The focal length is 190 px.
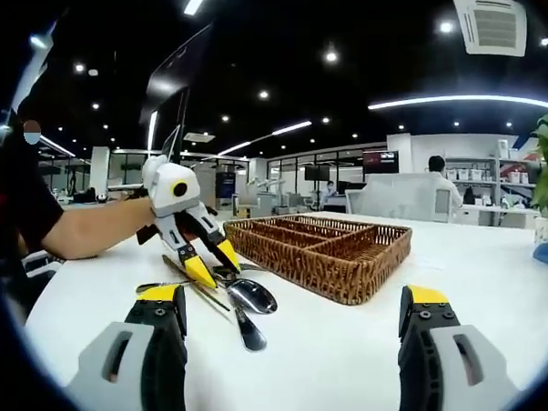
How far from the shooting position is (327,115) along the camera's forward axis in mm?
4115

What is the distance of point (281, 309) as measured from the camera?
19.7 cm

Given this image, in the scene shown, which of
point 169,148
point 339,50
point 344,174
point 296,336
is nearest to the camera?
point 296,336

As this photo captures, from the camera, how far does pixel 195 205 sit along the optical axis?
0.912 ft

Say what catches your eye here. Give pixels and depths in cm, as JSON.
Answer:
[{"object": "woven wicker tray", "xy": [330, 250], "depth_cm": 29.2}]

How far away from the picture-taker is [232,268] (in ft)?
0.844

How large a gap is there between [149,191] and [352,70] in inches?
132.40

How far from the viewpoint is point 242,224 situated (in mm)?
475

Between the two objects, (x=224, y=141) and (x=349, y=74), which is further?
(x=224, y=141)

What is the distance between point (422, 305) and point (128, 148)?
7.098m

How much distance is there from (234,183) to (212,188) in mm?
721

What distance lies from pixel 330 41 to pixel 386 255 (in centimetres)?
287.1

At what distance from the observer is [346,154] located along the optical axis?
5319mm

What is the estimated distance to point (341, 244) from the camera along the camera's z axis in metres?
0.310

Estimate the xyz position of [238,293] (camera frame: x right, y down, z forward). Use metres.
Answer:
(-0.044, 0.104, 0.209)

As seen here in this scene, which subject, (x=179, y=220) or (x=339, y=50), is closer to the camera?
(x=179, y=220)

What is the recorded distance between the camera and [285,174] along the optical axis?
583.9 centimetres

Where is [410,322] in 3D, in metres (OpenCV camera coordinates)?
(0.064, 0.058, 0.063)
